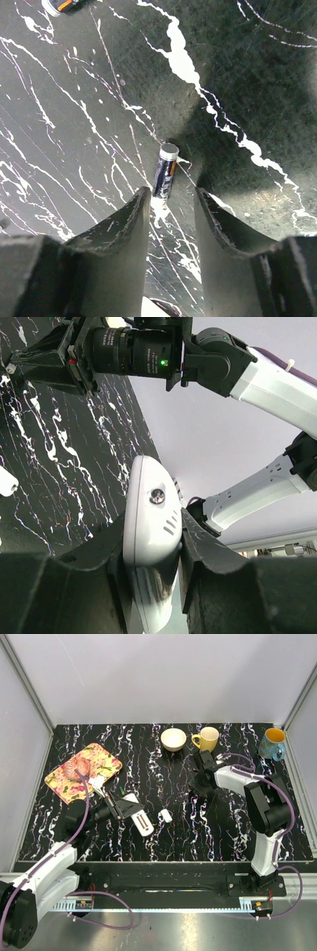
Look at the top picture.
The point at (264,187) sits 13.0 cm from the camera.
Measured in 3D, the distance from the point at (264,187) to the dark blue battery seen at (164,173) is 5.4 cm.
The scene depth at the dark blue battery seen at (164,173) is 14.4 cm.
The distance from the camera to the point at (153,238) comes out to 18.9 cm.
The point at (43,139) has a depth from the camera of 18.3 cm.
The estimated distance from the point at (101,206) to the point at (228,49) is 14.1 cm.
The 3D distance between the point at (208,208) and the point at (54,25) comes to 11.8 cm.
